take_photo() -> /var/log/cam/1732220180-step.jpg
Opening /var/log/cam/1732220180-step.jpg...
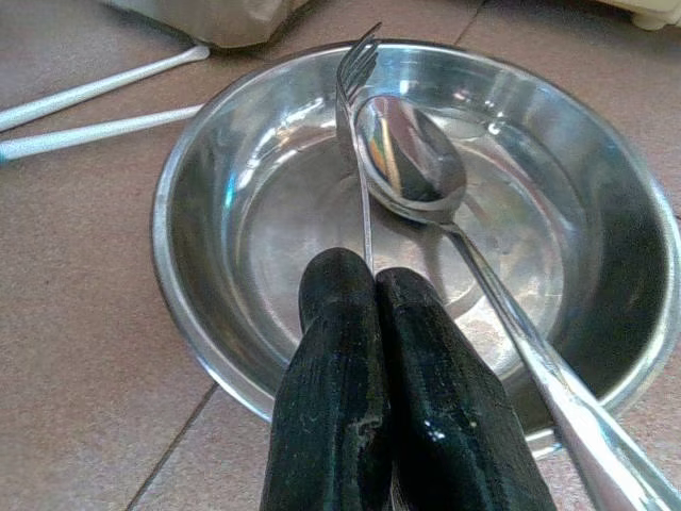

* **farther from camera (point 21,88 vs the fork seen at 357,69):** point 21,88
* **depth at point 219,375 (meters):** 0.116
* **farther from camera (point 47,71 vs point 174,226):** point 47,71
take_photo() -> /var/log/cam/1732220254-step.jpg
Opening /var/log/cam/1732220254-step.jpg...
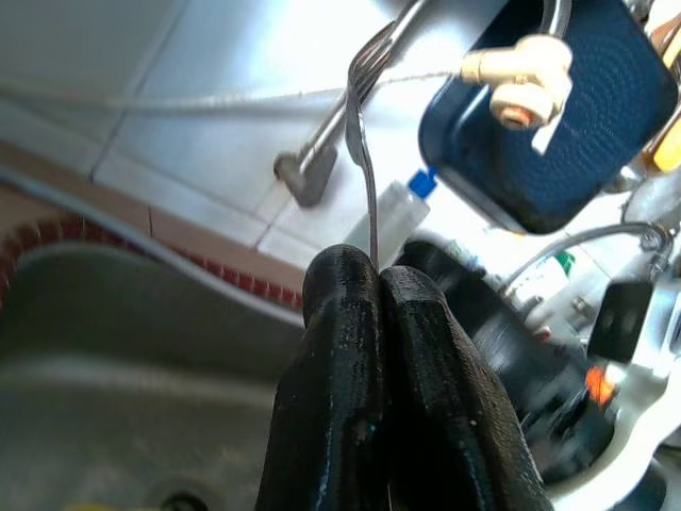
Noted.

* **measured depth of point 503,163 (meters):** 0.545
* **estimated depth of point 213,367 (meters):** 0.491
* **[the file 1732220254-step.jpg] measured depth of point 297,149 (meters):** 0.479
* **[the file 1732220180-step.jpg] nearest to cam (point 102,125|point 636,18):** point 102,125
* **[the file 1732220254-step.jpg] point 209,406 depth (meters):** 0.491
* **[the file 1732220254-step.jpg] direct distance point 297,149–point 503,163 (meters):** 0.264
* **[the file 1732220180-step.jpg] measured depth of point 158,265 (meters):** 0.125
